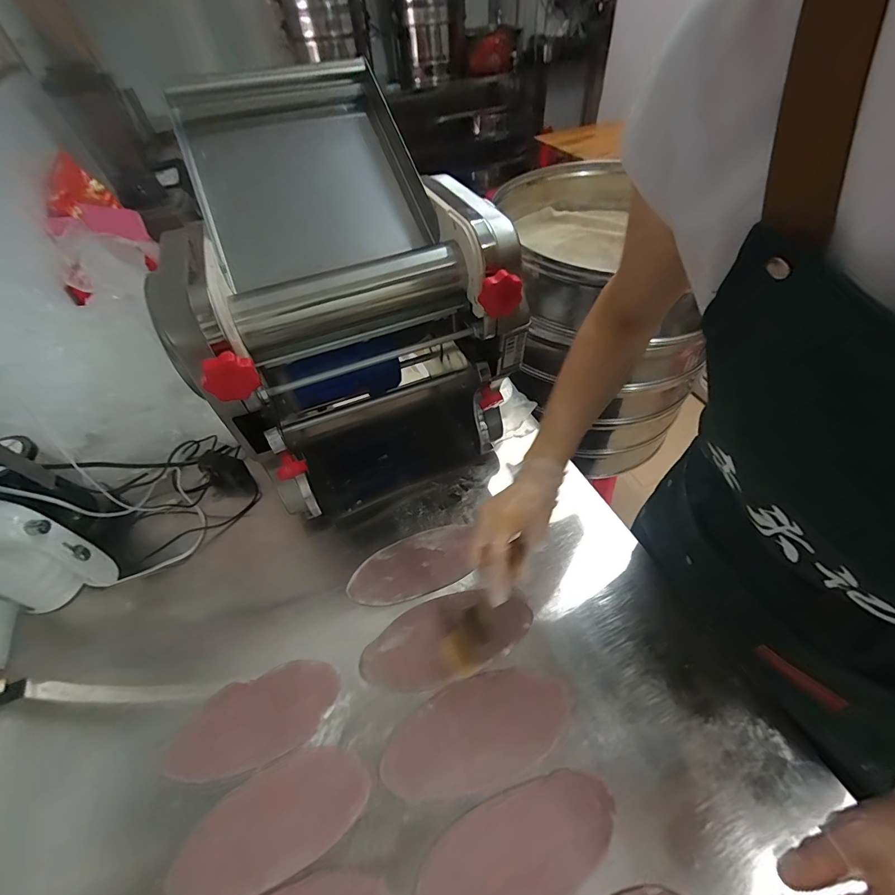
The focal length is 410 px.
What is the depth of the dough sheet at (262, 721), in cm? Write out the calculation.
Opposite edges: (163, 767), (339, 679)
True span ≈ 21.5 cm
Apparent span = sqrt((339 - 163)^2 + (767 - 679)^2) = 197 px
Distance from the camera = focal length * true span / apparent span = 410 * 21.5 / 197 = 44.7 cm
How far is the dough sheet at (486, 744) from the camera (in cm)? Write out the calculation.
Opposite edges: (379, 775), (570, 700)
True span ≈ 21.7 cm
Apparent span = sqrt((570 - 379)^2 + (775 - 700)^2) = 205 px
Distance from the camera = focal length * true span / apparent span = 410 * 21.7 / 205 = 43.4 cm
